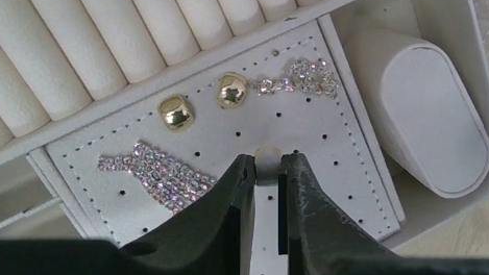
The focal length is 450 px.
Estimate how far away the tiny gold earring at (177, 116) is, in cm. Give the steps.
Real size ≈ 1.3 cm
Endpoints: (168, 96), (184, 129)
Apparent size = sqrt((184 - 168)^2 + (129 - 96)^2) = 37 px
Depth = focal length * real size / apparent size = 450 * 1.3 / 37 = 15.8 cm
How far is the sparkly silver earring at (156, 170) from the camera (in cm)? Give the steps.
Real size ≈ 1.5 cm
Endpoints: (146, 191), (165, 154)
Apparent size = sqrt((165 - 146)^2 + (191 - 154)^2) = 42 px
Depth = focal length * real size / apparent size = 450 * 1.5 / 42 = 16.1 cm
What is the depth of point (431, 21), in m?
0.193
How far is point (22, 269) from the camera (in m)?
0.032
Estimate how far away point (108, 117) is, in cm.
15.0
